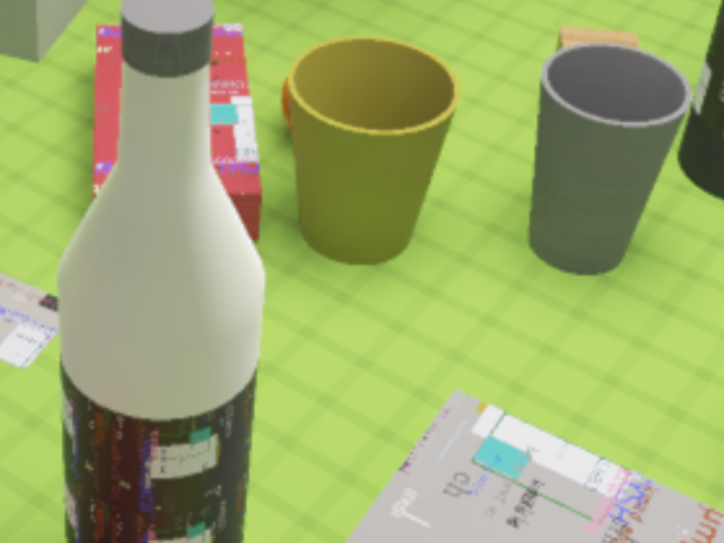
1. From where this photo was taken, how far away is the spot at pixel 105,138?
0.847 m
2. What distance is the cup at 356,167 from the camera at?
0.789 m
3. By what amount is the spot at pixel 27,362 deeper than the spot at pixel 144,175?
0.262 m
4. How far do you reckon the spot at pixel 164,120 is from the cup at 356,167?
0.311 m
5. The spot at pixel 258,198 and the spot at pixel 188,404: which is further from the camera?
the spot at pixel 258,198
6. What distance is the spot at pixel 538,453 from the camera at?
0.725 m
7. What's the distance between the spot at pixel 105,138 and the spot at pixel 538,453?
0.301 m
